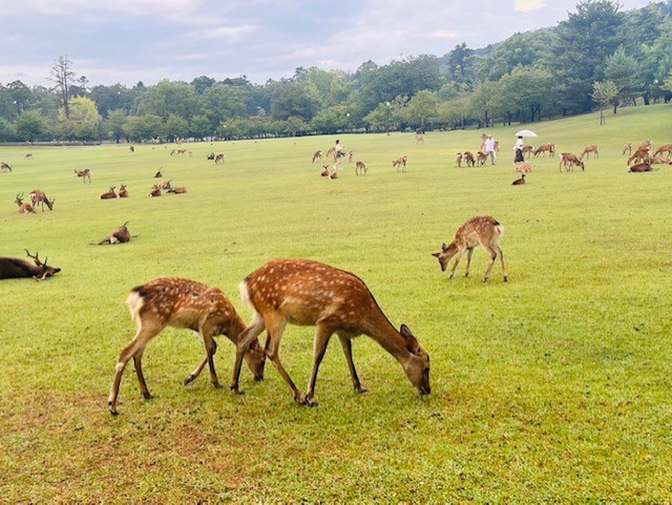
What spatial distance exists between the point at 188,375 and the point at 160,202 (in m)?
19.8

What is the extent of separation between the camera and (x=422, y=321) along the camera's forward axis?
8.06 m

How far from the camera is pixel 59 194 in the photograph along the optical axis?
1226 inches

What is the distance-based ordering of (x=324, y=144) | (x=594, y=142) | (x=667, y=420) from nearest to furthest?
(x=667, y=420), (x=594, y=142), (x=324, y=144)

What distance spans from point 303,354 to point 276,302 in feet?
5.27

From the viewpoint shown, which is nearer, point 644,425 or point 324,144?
point 644,425

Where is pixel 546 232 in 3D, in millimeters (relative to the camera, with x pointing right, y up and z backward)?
(5151, 488, -13586)

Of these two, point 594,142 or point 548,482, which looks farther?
point 594,142

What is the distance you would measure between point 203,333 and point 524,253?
774 centimetres

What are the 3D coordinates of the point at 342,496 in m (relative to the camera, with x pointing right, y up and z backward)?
(0.05, -1.85, -4.21)

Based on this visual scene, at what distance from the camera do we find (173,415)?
18.4 ft

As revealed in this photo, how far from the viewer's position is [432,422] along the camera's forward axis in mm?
5230

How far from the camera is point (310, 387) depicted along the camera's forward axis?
5.69m

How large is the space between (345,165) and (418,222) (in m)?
24.8

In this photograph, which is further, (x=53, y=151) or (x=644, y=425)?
(x=53, y=151)

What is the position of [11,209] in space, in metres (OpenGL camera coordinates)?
(-14.86, 1.97, -25.39)

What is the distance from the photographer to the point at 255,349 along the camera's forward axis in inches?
251

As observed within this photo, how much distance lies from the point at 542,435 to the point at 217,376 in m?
3.65

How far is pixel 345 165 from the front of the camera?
4044 cm

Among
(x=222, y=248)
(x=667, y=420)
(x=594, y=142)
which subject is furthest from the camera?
(x=594, y=142)

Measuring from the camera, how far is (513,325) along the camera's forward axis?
7.64 meters

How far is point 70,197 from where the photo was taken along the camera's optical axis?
29266 mm

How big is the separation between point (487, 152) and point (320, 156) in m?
16.8
